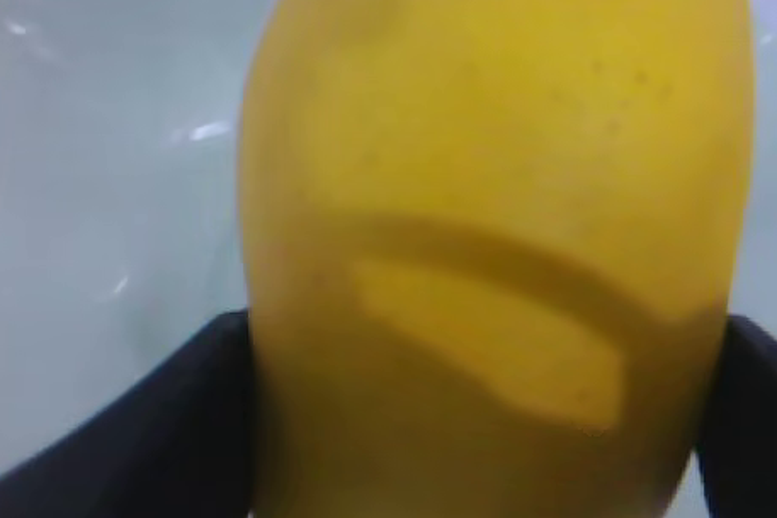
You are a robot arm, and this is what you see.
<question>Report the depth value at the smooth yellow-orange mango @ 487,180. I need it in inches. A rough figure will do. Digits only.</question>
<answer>3</answer>
